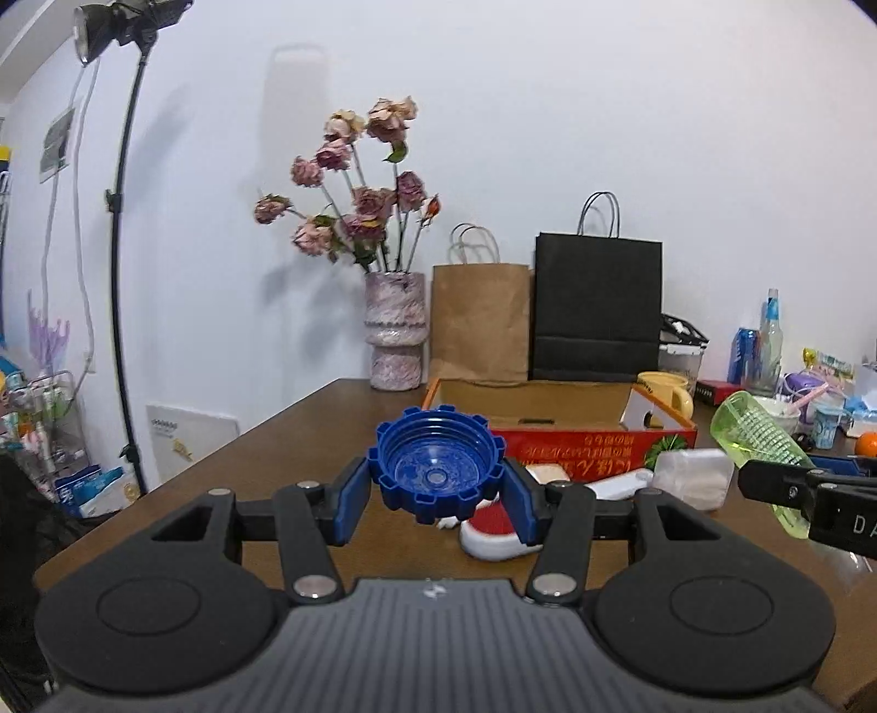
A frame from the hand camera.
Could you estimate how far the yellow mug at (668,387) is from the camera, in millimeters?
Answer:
600 millimeters.
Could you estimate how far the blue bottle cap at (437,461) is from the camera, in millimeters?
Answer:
156 millimeters.
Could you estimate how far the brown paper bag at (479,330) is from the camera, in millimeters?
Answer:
815 millimeters.
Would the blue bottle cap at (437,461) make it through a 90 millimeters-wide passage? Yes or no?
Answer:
Yes.
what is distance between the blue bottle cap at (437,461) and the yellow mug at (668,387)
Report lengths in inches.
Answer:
23.1 inches.
